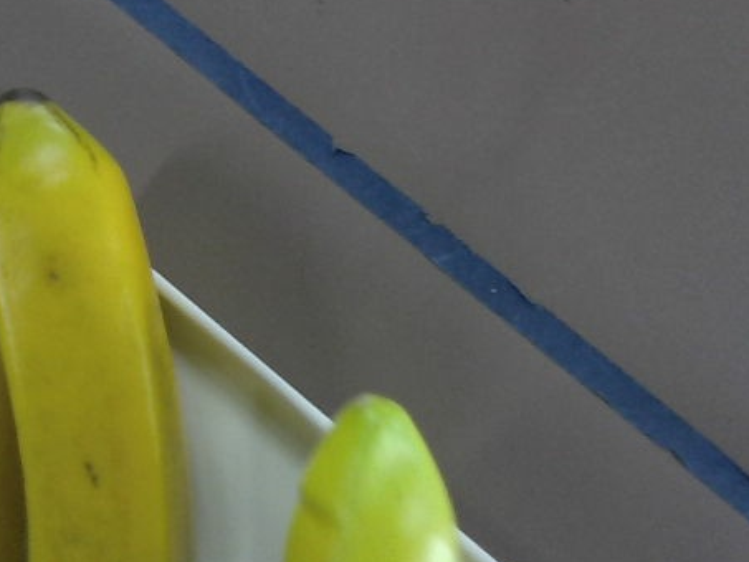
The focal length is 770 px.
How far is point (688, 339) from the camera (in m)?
0.203
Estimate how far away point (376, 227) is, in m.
0.205
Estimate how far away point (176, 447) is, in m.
0.161
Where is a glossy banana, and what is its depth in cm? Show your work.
Position in the image: (65, 257)
Opposite edges: (10, 385), (172, 368)
Apparent span = sqrt((172 - 10)^2 + (385 - 368)^2) = 163 px
True span ≈ 3.2 cm
Distance = focal length * true span / apparent span = 770 * 3.2 / 163 = 15.1 cm
